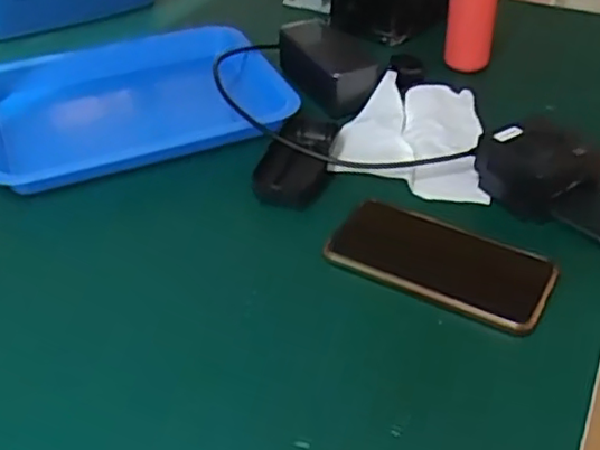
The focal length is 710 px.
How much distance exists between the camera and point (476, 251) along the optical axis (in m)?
0.60

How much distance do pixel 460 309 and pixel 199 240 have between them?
24.4 centimetres

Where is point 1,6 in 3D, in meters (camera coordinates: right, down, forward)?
(-0.349, -0.258, 0.854)

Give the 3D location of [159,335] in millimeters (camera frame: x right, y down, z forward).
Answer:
(-113, 89, 600)

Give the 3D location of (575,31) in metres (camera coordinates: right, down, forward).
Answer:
(0.379, -0.265, 0.938)

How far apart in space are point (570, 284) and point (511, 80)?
16.41 inches

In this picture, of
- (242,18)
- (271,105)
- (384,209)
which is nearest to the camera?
(384,209)

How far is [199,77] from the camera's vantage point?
81.7cm

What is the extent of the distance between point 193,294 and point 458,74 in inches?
15.85

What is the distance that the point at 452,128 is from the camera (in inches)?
27.03

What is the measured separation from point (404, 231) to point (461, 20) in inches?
12.18

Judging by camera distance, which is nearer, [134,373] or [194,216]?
[134,373]

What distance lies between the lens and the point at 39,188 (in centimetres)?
62.5

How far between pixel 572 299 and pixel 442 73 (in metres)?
0.37

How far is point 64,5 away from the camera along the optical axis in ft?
2.90

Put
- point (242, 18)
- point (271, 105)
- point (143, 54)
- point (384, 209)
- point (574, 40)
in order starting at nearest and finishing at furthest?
1. point (384, 209)
2. point (271, 105)
3. point (143, 54)
4. point (574, 40)
5. point (242, 18)

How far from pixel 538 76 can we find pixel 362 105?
336 mm

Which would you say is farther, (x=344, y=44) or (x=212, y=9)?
(x=212, y=9)

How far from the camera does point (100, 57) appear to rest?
0.79 metres

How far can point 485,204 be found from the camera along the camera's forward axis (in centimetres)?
60.6

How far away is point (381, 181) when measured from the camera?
0.62 m

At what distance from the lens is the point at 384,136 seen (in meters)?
0.67

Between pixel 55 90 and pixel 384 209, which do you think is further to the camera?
pixel 55 90
